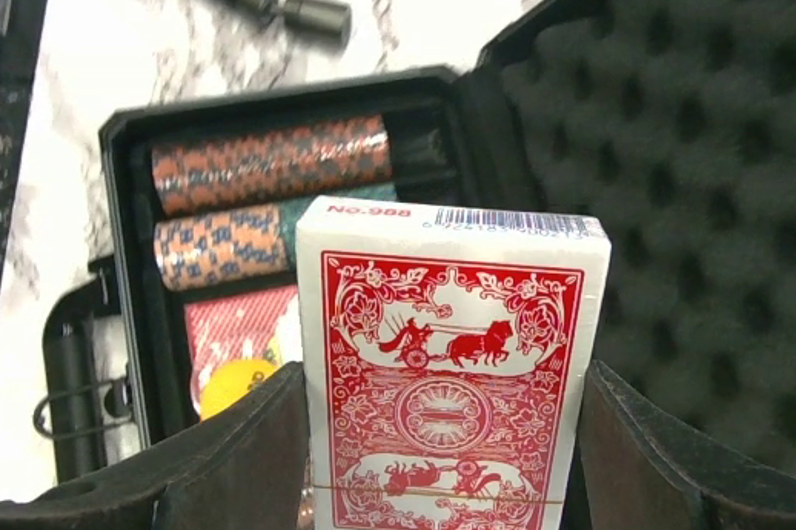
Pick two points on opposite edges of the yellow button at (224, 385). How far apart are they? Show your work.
Real size ≈ 3.8 cm
Endpoints: (200, 404), (259, 360)
Size in the image = √((259 − 200)² + (404 − 360)²) = 74 px
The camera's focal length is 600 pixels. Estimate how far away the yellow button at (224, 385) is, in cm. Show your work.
Depth = focal length × real size ÷ size in the image = 600 × 3.8 ÷ 74 = 30.8 cm
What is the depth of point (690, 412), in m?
0.305
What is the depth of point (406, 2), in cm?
43.5
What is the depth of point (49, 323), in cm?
34.1
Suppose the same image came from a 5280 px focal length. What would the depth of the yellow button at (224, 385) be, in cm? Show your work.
Depth = focal length × real size ÷ size in the image = 5280 × 3.8 ÷ 74 = 271.1 cm
